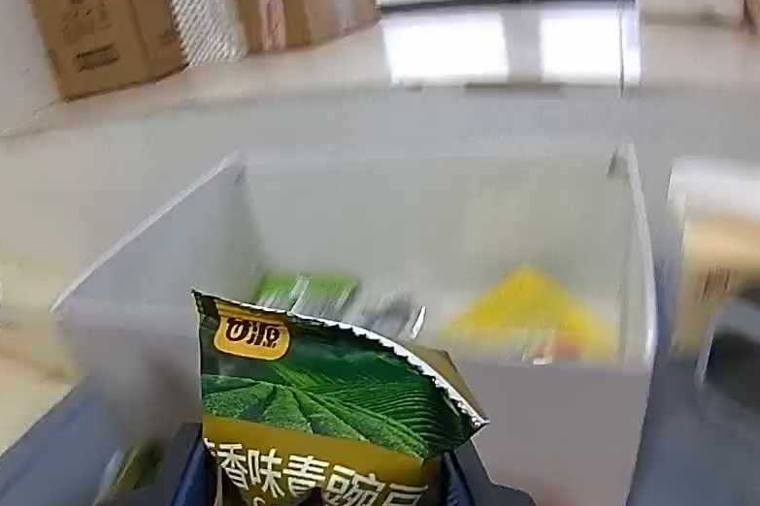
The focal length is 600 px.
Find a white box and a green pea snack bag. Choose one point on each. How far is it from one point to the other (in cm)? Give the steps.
White box: at (426, 226), depth ≈ 41.1 cm
Green pea snack bag: at (324, 419), depth ≈ 9.8 cm
Gap across the image ≈ 9.9 cm
Depth gap = 41.1 - 9.8 = 31.3 cm
Total distance = sqrt(gap across the image^2 + depth gap^2) = sqrt(9.9^2 + 31.3^2) = 32.8 cm
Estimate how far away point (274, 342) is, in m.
0.10
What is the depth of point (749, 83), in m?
0.38
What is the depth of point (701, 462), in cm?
25.6
